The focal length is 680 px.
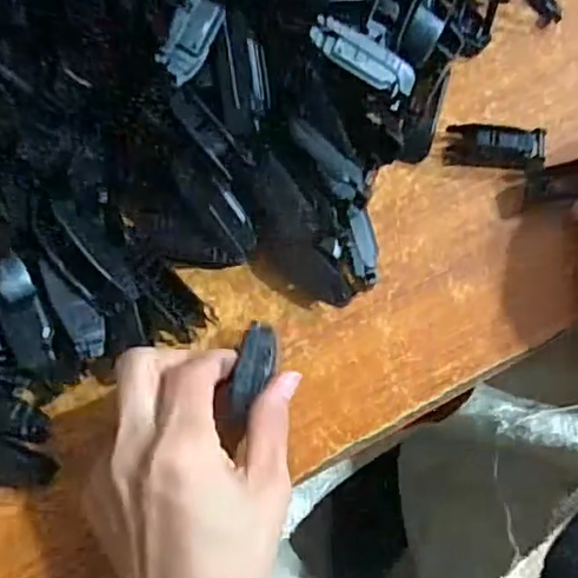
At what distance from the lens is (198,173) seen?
1.035 feet

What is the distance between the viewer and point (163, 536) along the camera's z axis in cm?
24.7

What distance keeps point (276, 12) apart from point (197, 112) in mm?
53

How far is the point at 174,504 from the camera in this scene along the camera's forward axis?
24.4cm

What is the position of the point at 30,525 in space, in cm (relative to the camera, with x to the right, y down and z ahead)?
(-11.0, 10.5, 31.1)

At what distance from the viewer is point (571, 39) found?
1.150ft

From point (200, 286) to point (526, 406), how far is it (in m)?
0.26

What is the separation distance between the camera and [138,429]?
0.27 m

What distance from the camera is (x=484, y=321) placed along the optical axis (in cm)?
31.6

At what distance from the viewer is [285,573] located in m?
0.41

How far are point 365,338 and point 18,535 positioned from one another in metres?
0.17

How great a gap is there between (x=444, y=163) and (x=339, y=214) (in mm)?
65

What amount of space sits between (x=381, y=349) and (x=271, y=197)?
85 mm

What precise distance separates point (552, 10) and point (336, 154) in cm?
14.3

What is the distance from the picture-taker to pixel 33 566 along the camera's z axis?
30.7cm

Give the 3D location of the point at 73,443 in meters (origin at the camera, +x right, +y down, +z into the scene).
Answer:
(-0.094, 0.073, 0.325)

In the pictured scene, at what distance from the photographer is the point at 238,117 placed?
0.30 metres

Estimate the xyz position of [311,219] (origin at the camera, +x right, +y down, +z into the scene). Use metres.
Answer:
(0.013, -0.030, 0.320)
